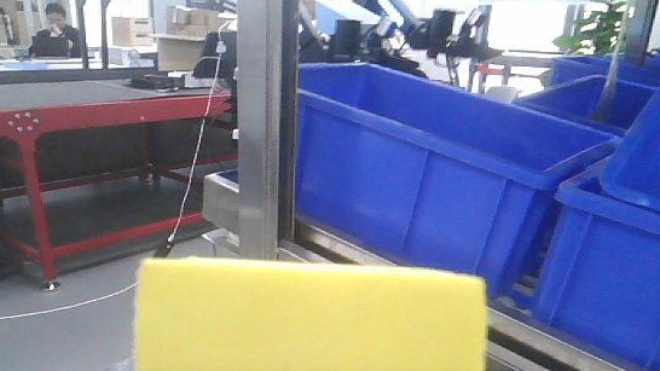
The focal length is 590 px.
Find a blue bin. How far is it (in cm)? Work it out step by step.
Pixel: (612, 288)
Edges: (597, 345), (657, 213)
Size in pixels = √((657 − 597)² + (345 − 213)²) = 145 px
True size ≈ 14.8 cm
Depth = focal length × true size ÷ size in pixels = 590 × 14.8 ÷ 145 = 60.2 cm
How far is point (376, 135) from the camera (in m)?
0.741
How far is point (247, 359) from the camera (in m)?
0.090
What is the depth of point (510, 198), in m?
0.655
